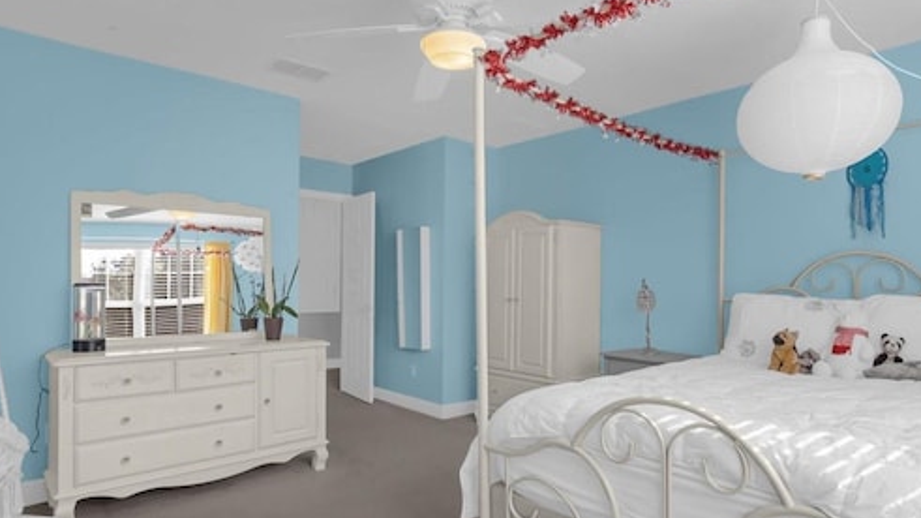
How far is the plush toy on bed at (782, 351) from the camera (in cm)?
294.9
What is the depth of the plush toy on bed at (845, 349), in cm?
280.3
